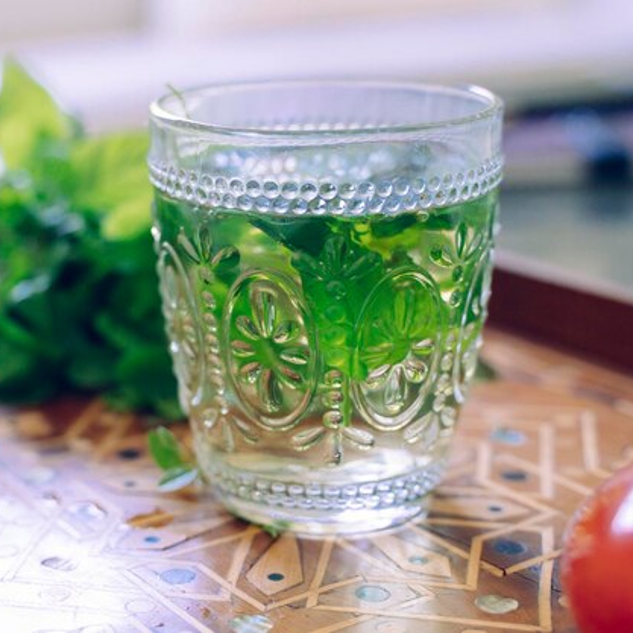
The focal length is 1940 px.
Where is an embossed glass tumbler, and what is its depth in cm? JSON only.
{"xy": [325, 287], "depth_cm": 43.6}
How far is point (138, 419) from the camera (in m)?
0.534
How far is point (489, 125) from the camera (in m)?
0.446
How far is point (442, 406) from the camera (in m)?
0.457
